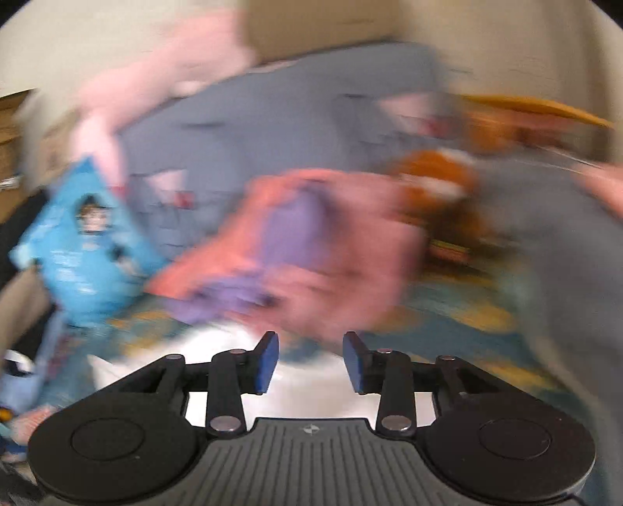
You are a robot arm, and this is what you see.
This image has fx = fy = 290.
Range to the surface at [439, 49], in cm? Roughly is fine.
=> Its depth is about 56 cm.
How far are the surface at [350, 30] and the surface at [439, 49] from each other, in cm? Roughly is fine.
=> 29 cm or so.
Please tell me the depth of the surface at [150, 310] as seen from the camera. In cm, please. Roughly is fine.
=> I'd say 59 cm.
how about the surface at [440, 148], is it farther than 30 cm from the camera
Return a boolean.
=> True
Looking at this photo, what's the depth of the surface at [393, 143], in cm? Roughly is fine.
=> That's 55 cm.
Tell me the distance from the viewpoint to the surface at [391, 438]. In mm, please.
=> Roughly 52 mm.
